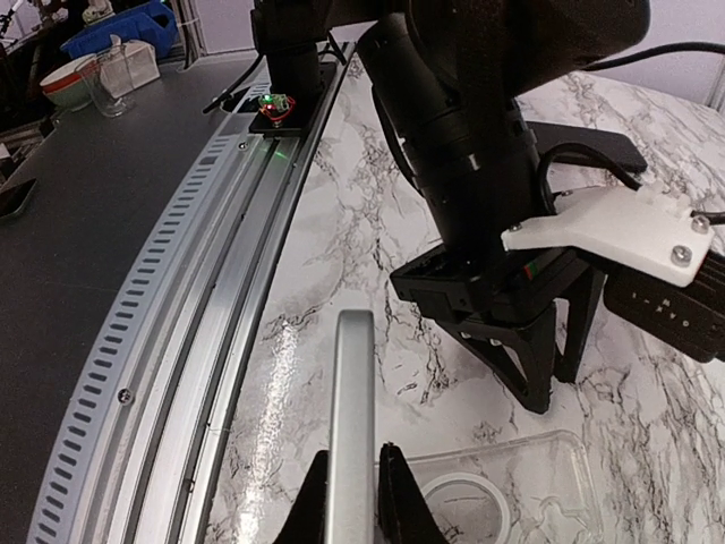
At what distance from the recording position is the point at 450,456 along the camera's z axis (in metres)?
0.192

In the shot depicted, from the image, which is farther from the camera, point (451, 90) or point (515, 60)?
point (451, 90)

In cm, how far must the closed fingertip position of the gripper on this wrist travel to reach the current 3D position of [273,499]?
12.1

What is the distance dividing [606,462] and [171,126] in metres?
0.553

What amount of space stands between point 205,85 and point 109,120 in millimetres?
161

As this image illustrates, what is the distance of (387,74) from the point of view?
14.6 cm

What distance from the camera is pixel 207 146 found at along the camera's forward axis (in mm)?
400

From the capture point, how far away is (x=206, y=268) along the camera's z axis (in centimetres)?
28.9

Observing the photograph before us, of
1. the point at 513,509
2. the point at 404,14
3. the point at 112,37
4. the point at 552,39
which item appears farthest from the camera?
the point at 112,37

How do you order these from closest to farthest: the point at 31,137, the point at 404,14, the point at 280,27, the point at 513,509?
the point at 404,14, the point at 513,509, the point at 280,27, the point at 31,137

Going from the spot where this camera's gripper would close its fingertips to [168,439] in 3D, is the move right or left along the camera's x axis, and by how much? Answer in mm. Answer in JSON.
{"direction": "left", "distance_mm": 114}

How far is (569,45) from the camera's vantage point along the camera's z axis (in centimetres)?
7.5

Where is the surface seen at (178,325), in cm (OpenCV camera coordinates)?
(-12.3, 4.0, 25.6)

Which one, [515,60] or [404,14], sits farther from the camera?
[404,14]

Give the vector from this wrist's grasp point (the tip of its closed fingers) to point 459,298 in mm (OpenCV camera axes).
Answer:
(38, -41, 47)

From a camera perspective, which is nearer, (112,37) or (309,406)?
(309,406)

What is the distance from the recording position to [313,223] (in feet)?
1.014

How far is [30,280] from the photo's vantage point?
293 mm

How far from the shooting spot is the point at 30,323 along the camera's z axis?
26.1 cm

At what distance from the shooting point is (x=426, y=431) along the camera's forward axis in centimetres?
20.2

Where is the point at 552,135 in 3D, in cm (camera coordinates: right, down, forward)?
(21.5, -14.5, 36.9)

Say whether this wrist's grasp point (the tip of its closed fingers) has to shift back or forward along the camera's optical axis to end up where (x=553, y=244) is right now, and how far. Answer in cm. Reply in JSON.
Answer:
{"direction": "forward", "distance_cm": 3.2}

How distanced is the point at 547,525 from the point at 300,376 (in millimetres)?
168

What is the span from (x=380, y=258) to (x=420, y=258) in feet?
0.321

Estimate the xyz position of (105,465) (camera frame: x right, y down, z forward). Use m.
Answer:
(-0.156, 0.123, 0.191)

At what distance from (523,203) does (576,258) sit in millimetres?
35

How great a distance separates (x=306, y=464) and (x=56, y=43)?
3564 millimetres
